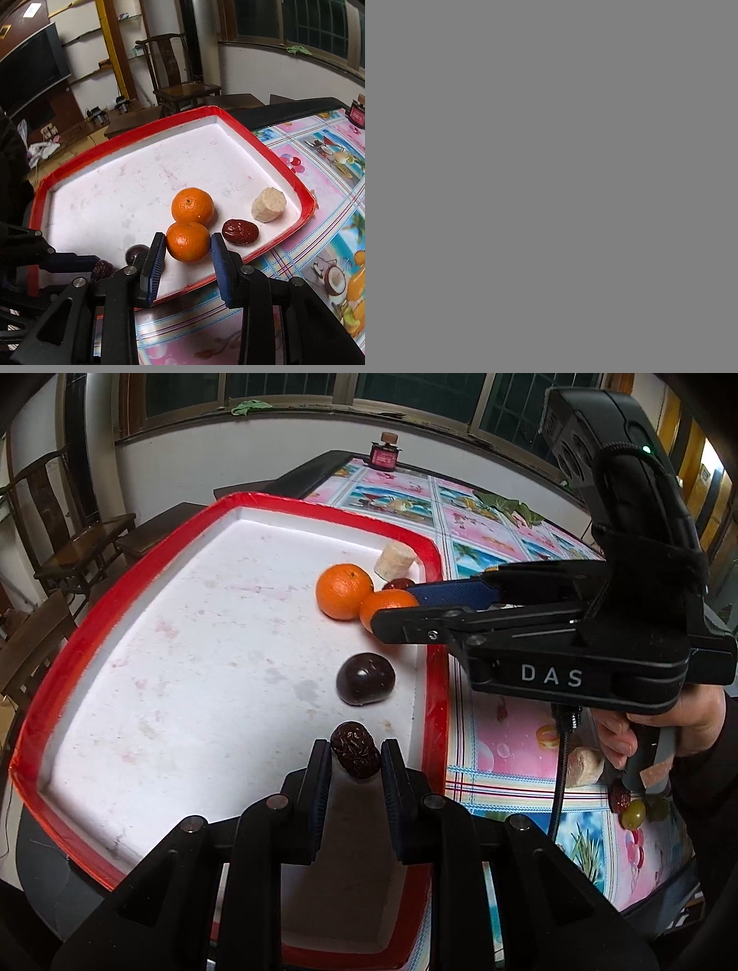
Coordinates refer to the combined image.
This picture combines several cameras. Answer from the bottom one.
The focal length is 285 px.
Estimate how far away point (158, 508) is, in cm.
122.0
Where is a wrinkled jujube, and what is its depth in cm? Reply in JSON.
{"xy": [356, 749], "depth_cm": 11.9}
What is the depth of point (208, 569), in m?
0.192
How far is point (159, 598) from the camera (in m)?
0.167
